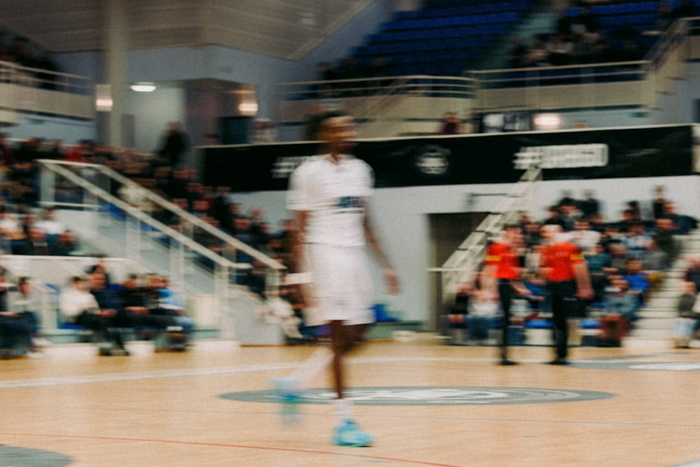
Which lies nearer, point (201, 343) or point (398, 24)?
point (201, 343)

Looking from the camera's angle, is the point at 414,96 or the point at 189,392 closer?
the point at 189,392

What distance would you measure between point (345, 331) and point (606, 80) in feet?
79.3

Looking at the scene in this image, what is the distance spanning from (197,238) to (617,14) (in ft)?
41.5

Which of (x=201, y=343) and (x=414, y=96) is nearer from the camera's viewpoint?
(x=201, y=343)

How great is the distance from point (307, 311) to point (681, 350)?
15122 mm

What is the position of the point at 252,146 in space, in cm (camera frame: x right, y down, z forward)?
(-220, -198, 3122)

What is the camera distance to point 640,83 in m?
29.9

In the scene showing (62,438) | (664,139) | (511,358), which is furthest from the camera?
(664,139)

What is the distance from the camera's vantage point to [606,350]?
22036mm

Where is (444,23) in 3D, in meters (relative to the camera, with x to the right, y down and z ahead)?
(2.43, -5.38, 35.50)

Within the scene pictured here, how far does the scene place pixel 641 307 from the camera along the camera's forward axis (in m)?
24.9

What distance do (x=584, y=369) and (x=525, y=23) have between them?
20610mm

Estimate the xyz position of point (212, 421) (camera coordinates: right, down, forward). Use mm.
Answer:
(-928, 1271, 9303)

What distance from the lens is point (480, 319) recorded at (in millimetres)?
24548

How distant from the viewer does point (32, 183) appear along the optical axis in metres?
24.5

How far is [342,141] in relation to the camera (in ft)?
26.0

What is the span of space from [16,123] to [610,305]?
13105 millimetres

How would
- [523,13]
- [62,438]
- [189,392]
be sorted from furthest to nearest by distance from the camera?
[523,13] → [189,392] → [62,438]

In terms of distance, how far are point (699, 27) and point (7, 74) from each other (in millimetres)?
15605

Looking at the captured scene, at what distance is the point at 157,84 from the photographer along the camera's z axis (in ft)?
107

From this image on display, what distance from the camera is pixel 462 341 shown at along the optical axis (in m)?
24.8

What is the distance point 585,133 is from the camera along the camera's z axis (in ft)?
92.5
